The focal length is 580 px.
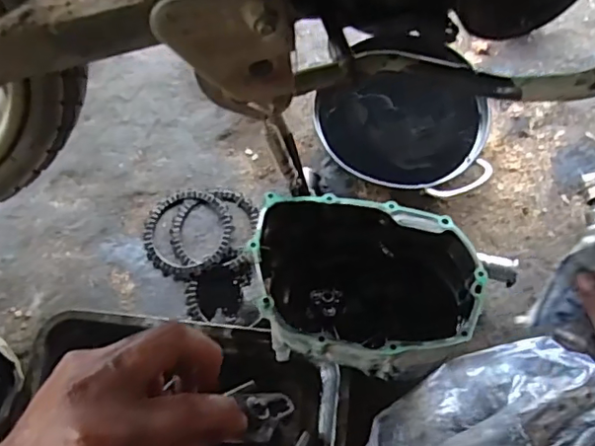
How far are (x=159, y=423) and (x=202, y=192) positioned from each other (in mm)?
472

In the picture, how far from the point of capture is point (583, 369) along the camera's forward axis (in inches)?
22.47

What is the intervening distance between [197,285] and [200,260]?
30 mm

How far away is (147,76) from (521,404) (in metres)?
0.62

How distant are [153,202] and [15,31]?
37.4 cm

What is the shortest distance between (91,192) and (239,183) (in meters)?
0.19

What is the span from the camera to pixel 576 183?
2.387 ft

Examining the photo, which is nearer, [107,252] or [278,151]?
[278,151]

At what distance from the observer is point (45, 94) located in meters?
0.51

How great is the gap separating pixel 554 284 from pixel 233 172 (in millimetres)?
415

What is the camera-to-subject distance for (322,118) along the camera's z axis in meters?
0.74

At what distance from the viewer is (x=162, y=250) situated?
28.40 inches

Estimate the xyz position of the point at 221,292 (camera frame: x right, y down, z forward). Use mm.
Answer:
(-92, 84, 702)

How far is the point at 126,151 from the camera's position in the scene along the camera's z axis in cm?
76.6

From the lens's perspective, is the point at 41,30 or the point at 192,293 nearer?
the point at 41,30

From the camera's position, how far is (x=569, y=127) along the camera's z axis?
0.77m

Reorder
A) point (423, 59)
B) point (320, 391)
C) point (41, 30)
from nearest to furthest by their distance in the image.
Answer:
1. point (41, 30)
2. point (423, 59)
3. point (320, 391)

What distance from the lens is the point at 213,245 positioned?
28.30 inches

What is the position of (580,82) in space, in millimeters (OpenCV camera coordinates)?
(212, -105, 437)

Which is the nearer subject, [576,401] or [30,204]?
[576,401]

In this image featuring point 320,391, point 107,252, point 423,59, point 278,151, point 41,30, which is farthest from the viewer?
point 107,252

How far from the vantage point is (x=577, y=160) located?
0.75 metres

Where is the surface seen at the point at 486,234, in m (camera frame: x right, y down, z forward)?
(0.234, 0.014, 0.721)
